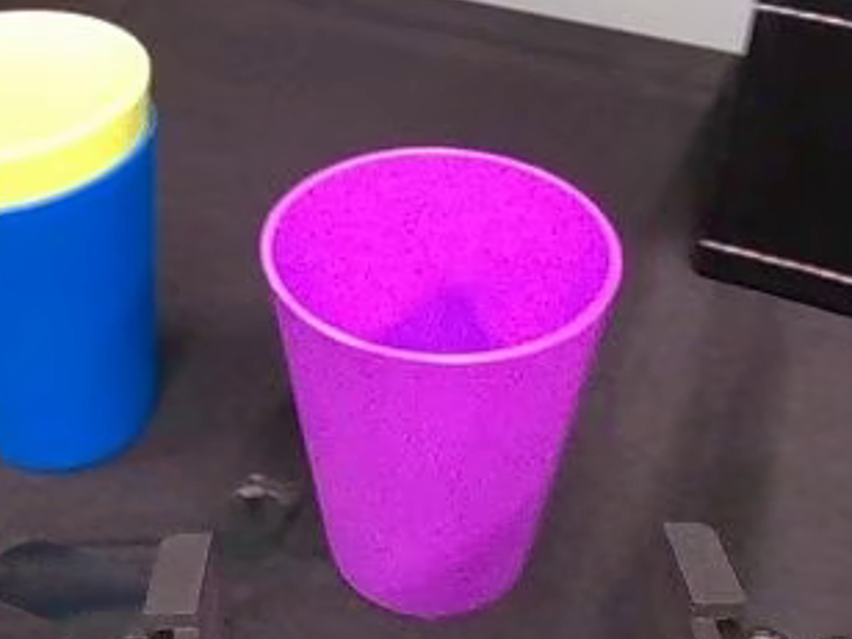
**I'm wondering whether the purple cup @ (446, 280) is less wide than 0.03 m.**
no

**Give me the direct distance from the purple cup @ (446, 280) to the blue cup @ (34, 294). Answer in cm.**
Somewhere around 8.6 cm.

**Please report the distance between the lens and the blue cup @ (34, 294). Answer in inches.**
Approximately 8.6 in.

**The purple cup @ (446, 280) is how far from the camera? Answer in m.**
About 0.236 m.

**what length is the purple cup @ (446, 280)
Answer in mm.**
I make the purple cup @ (446, 280) about 90 mm.

